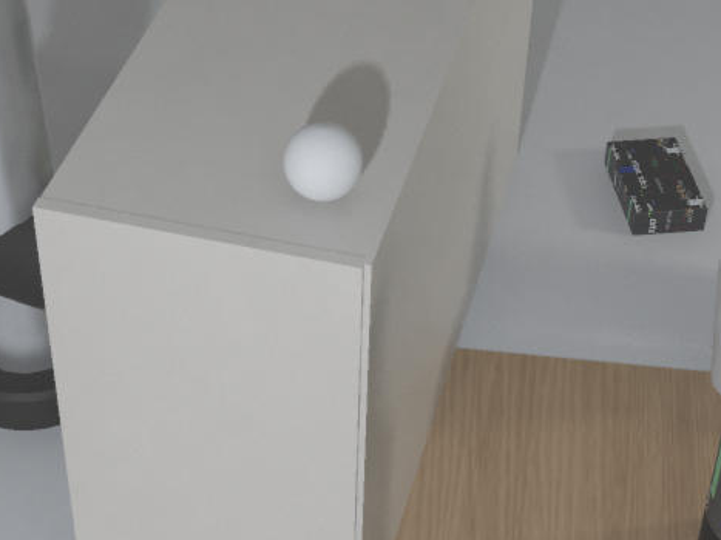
Operator: Work out whether point (34, 306) or point (125, 130) is the more distant one.
Robot: The farther one is point (34, 306).
Operator: farther from camera: point (687, 181) than the ball located at (323, 161)?
Robot: Yes
Operator: What's the distance from my viewpoint to the box located at (655, 185)?
Robot: Looks like 1372 mm.
